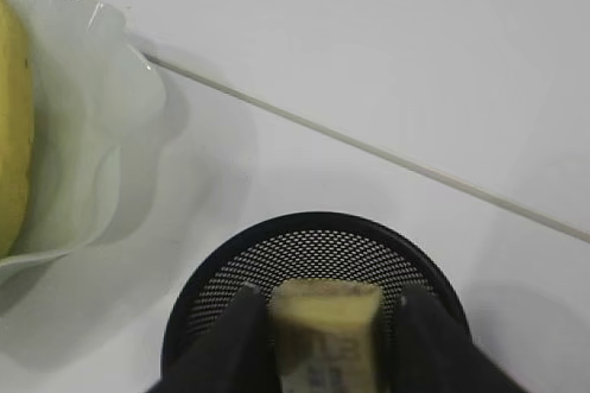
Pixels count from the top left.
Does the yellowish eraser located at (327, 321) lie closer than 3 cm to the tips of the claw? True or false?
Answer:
true
